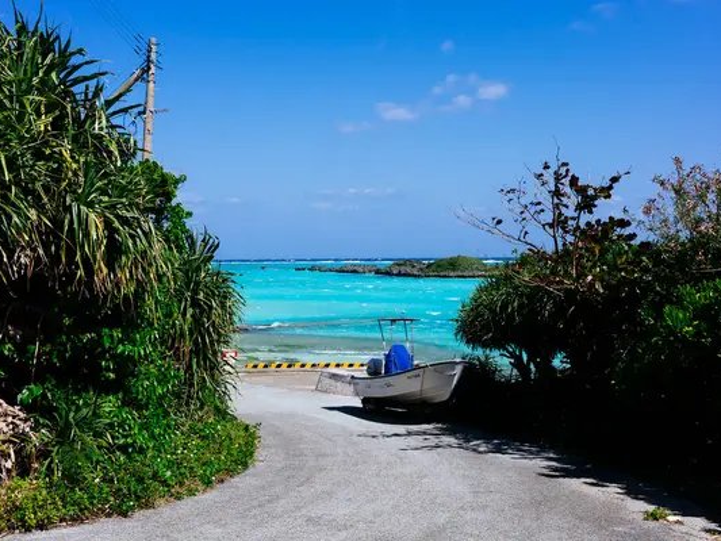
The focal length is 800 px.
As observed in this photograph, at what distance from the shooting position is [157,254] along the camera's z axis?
9148mm

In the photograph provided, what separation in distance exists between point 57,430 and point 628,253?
30.0ft

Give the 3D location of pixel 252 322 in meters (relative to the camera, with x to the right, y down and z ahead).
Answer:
(-8.40, 4.04, 61.65)

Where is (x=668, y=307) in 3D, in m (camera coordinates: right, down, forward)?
(3.92, 0.47, 10.21)

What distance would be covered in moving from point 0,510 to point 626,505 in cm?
707

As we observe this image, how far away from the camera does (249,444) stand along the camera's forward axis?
12.4 m

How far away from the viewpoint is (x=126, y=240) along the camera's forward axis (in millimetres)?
8643

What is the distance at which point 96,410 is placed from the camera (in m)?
9.19

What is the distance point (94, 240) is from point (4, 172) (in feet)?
3.63

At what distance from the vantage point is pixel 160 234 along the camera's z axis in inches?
425

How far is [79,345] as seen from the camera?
9175 mm

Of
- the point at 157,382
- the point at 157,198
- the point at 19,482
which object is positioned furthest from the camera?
the point at 157,198

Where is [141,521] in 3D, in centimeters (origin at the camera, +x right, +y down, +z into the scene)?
(-235, 269, 848)

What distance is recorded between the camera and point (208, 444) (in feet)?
37.8

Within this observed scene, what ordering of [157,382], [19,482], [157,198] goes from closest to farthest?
1. [19,482]
2. [157,382]
3. [157,198]

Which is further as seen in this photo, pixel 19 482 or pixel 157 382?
pixel 157 382

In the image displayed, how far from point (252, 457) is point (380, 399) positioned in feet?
18.7

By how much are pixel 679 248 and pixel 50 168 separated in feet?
28.8

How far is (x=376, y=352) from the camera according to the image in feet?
136

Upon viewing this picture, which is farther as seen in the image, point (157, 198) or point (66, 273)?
point (157, 198)

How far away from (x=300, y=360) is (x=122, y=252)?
28529 millimetres

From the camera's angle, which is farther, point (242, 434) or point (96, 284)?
point (242, 434)

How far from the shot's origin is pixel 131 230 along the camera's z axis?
8862 millimetres
